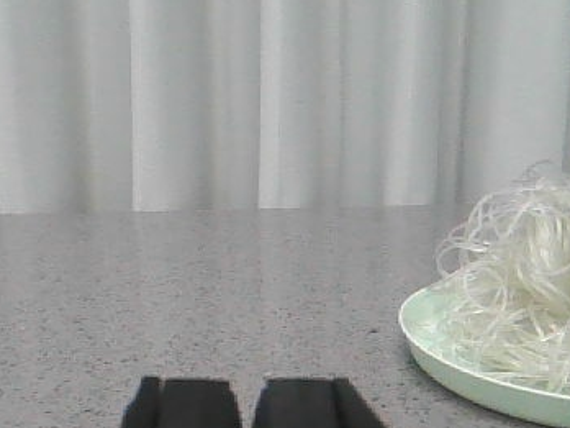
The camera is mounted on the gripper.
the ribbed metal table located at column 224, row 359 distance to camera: Ribbed metal table not found.
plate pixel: column 439, row 358
